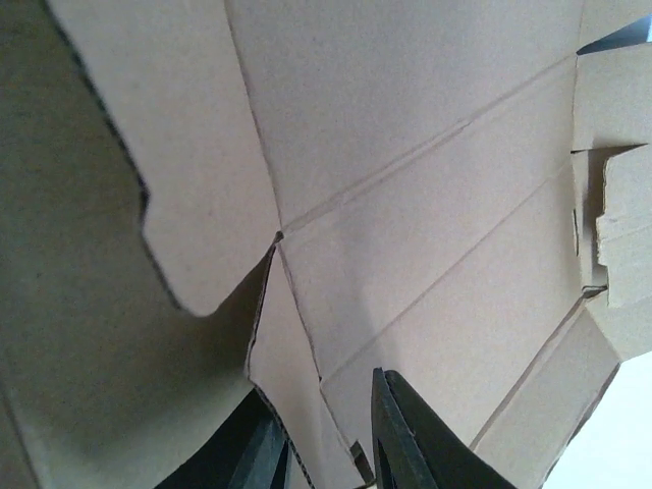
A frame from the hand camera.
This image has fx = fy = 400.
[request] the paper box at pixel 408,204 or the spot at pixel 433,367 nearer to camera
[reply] the paper box at pixel 408,204
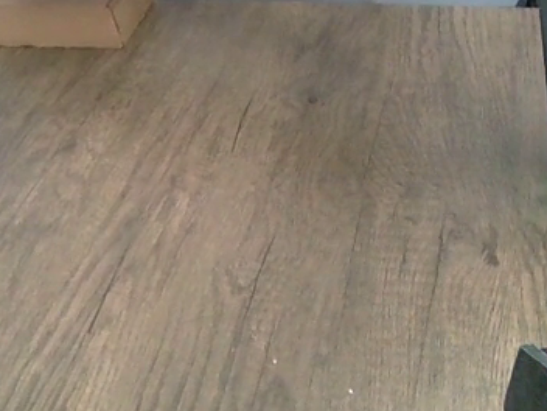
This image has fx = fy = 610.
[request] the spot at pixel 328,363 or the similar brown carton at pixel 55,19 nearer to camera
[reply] the spot at pixel 328,363
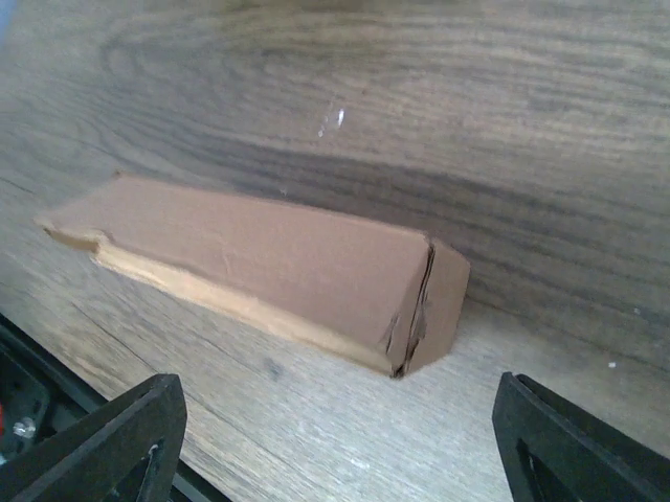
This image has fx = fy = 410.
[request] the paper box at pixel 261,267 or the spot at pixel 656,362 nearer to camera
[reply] the paper box at pixel 261,267
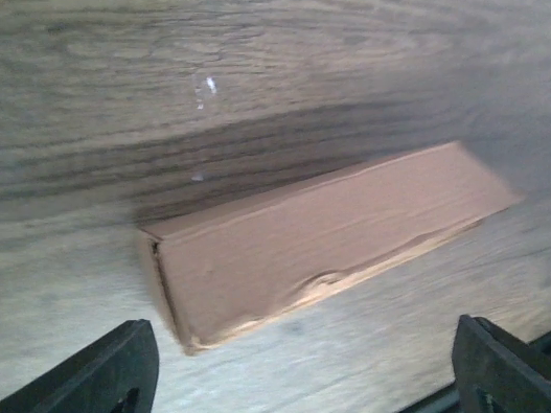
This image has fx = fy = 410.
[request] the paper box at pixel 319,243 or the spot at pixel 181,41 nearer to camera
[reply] the paper box at pixel 319,243
